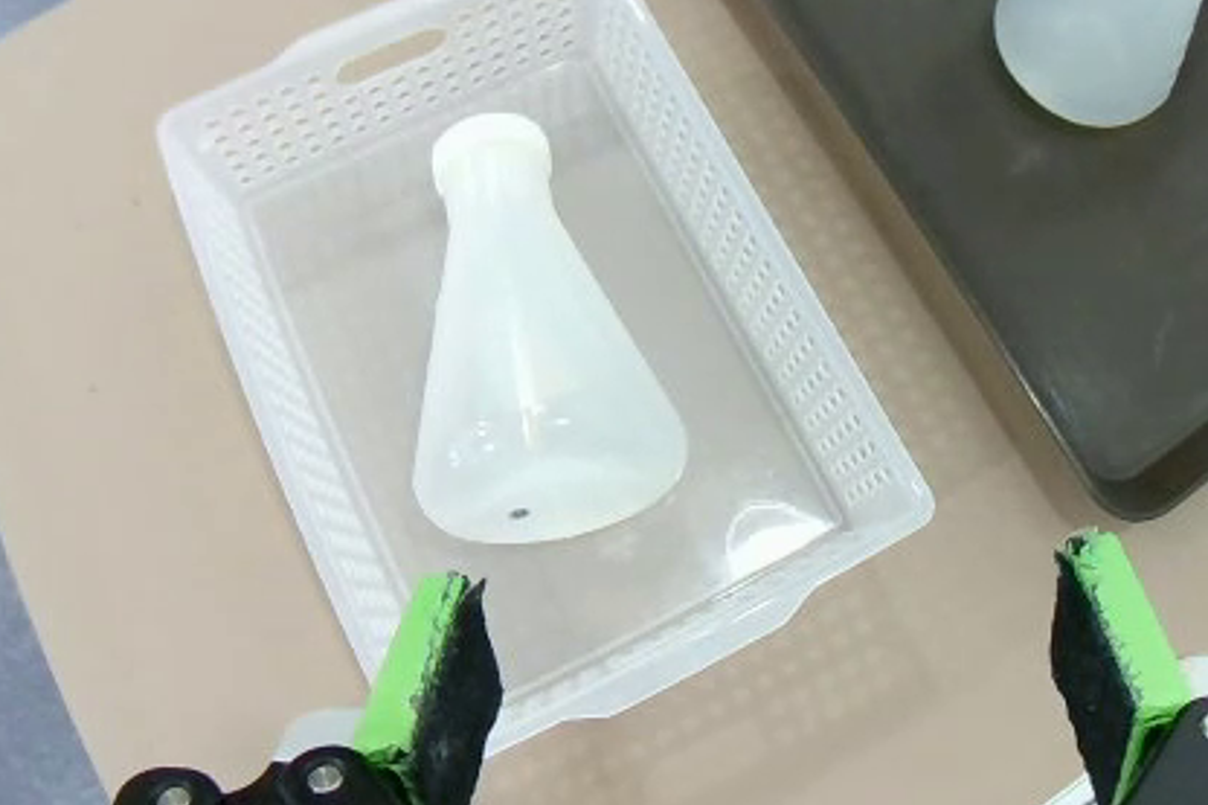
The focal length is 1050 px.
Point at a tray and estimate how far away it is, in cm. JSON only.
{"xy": [309, 204], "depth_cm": 46.8}
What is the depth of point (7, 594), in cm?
115.7
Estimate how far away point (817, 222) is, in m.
0.498
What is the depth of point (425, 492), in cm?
36.5
